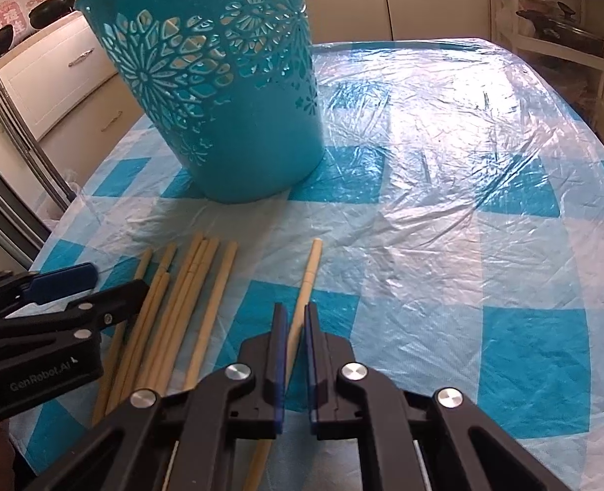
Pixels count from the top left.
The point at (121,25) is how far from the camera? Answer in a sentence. The point at (121,25) sits about 0.091 m away.
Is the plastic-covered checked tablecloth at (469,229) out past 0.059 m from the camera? Yes.
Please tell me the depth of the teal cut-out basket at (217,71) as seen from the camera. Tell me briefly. Depth: 0.118 m.
